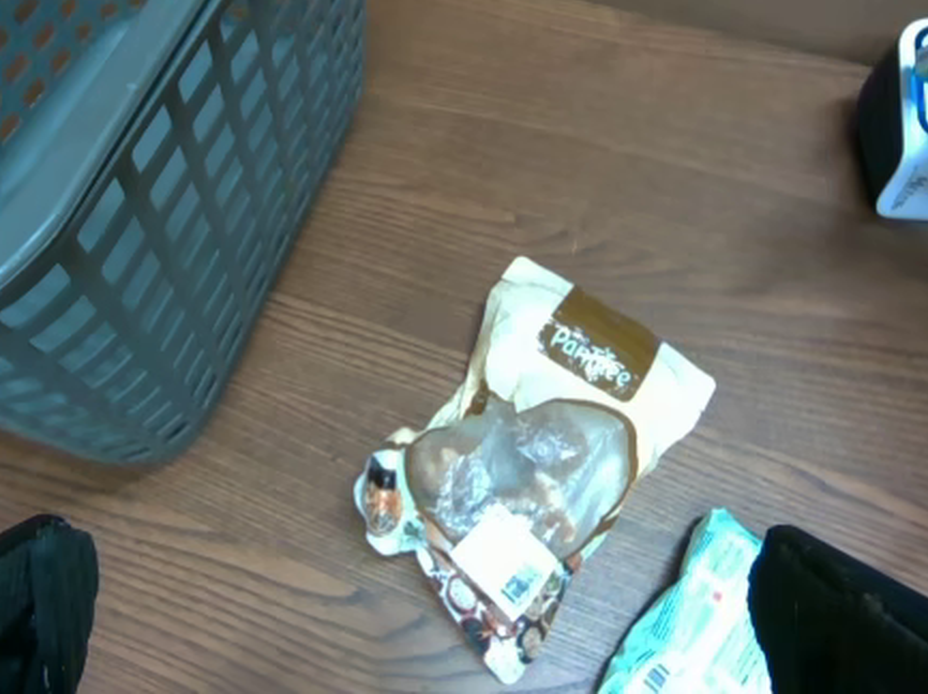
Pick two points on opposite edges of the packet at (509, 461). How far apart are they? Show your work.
Actual size ≈ 12.2 cm
Edge pixels: (438, 412), (608, 528)
Size in pixels = √((608 - 438)² + (528 - 412)²) = 206 px
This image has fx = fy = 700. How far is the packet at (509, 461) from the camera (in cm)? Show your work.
Distance from the camera = focal length · actual size / size in pixels = 700 · 12.2 / 206 = 41.5 cm
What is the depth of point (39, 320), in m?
0.228
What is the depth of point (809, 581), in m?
0.083
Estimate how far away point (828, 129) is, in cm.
55.8
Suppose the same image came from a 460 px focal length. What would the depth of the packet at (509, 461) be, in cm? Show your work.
Distance from the camera = focal length · actual size / size in pixels = 460 · 12.2 / 206 = 27.2 cm
